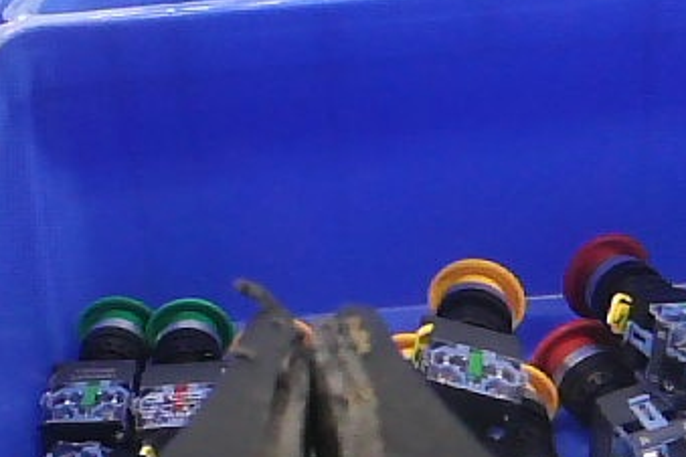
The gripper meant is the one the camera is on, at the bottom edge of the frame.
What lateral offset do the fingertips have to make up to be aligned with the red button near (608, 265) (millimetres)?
Compared with the fingertips, the red button near (608, 265) sits off to the side by 125 mm to the right.
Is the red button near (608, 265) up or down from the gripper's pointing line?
To aim directly at the red button near (608, 265), the end effector must shift, in its own frame, down.
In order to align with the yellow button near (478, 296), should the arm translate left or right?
Aligning the TCP with the yellow button near (478, 296) requires a shift to the right.
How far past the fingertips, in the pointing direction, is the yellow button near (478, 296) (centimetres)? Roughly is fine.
Along where the gripper points, the separation between its tips and the yellow button near (478, 296) is 24 cm.
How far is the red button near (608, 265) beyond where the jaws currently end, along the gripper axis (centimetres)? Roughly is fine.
Along where the gripper points, the separation between its tips and the red button near (608, 265) is 26 cm.
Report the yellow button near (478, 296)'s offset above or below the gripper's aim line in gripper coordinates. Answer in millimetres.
For the arm to point straight at the yellow button near (478, 296), its up/down shift in the end effector's frame is 115 mm down.
